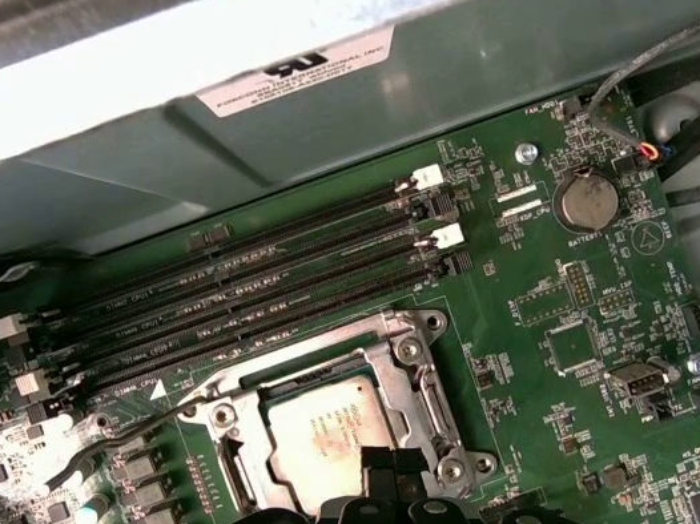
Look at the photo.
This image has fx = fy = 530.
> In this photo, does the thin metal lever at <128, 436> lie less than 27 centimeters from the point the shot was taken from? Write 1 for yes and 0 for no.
1
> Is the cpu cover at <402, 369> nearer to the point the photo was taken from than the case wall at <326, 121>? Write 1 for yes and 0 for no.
0
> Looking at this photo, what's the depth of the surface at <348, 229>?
19 centimeters
